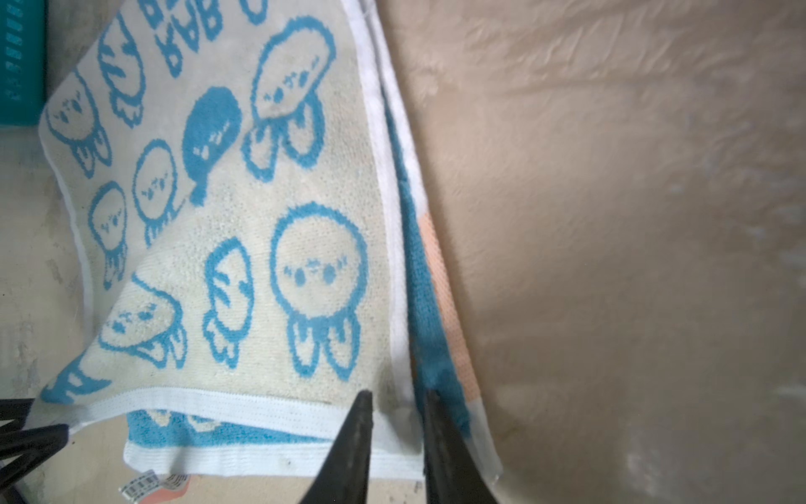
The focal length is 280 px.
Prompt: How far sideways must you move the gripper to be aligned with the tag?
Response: 134 mm to the left

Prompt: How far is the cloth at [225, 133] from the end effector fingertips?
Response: 140 mm

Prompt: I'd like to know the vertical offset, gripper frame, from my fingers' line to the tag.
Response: 90 mm down

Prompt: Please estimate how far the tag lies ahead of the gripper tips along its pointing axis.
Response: 22 mm

